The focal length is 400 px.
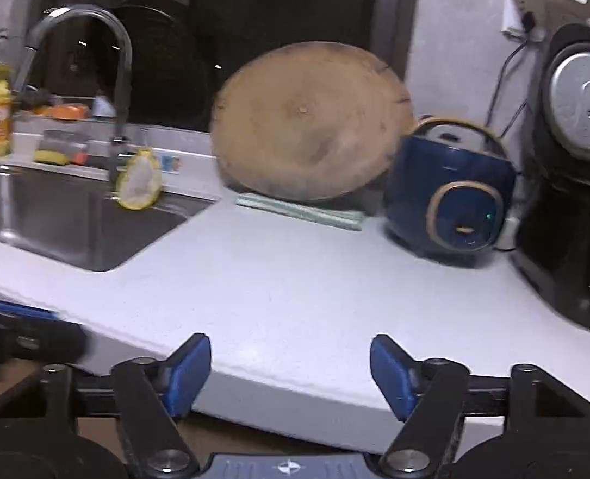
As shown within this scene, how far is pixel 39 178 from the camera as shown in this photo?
2.751 feet

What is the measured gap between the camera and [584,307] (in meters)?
0.446

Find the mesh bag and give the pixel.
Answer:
[140, 187]

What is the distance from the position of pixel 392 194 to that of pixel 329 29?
1.454ft

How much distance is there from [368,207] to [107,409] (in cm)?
76.3

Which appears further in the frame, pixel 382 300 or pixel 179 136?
pixel 179 136

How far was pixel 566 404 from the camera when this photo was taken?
6.6cm

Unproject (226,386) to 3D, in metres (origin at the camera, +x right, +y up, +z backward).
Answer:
(-0.054, -0.116, -0.303)

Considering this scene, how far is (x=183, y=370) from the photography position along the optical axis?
0.104 m

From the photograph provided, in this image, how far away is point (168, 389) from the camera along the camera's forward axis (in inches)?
3.66

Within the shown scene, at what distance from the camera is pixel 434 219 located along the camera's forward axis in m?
0.566

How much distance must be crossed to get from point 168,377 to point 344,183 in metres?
0.666

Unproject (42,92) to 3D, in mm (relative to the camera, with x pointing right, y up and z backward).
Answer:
(-712, 419, -931)

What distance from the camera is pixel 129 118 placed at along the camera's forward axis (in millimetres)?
884

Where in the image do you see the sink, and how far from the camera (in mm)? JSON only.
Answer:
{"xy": [55, 218], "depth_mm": 854}

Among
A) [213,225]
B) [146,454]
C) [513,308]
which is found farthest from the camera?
[213,225]

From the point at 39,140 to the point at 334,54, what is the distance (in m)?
0.777

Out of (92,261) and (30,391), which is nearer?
(30,391)

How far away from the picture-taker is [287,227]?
0.666m
